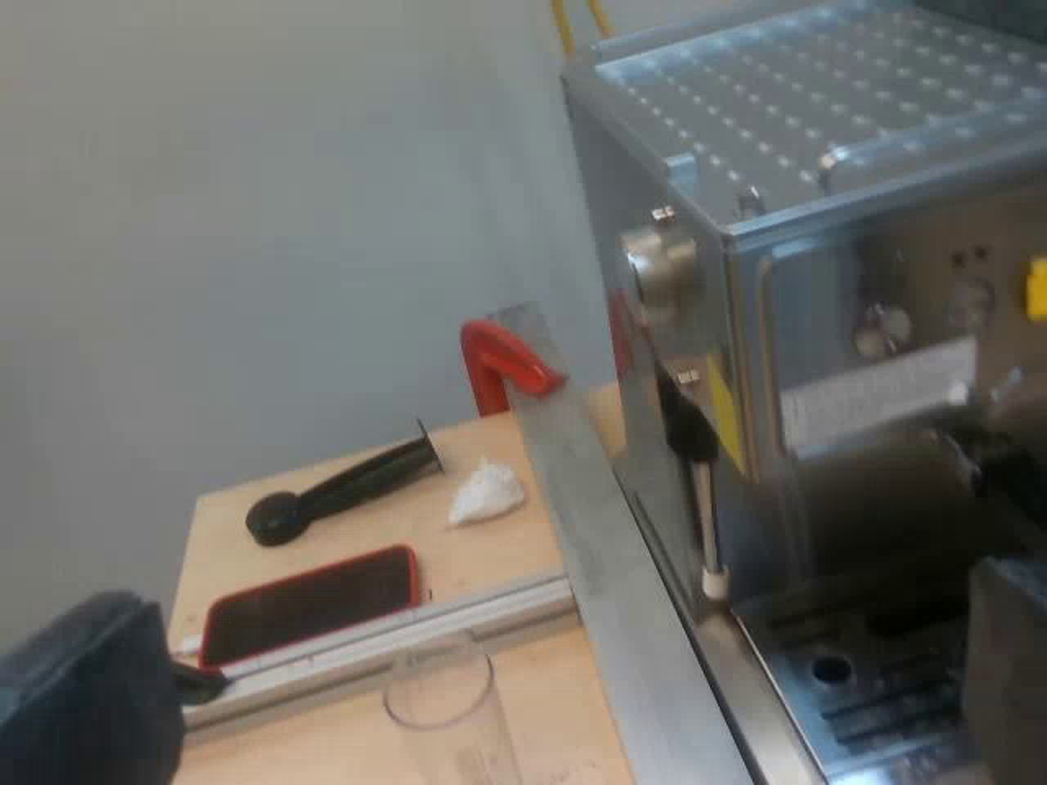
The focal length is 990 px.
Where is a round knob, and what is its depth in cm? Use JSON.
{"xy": [661, 270], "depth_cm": 38.8}
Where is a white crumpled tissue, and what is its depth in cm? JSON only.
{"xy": [485, 491], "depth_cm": 73.1}
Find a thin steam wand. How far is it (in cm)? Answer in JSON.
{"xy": [707, 491], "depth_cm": 48.9}
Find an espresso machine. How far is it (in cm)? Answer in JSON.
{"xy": [817, 327], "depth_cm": 32.4}
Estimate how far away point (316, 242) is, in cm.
99.1
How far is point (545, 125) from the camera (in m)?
0.983
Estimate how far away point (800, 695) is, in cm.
47.7
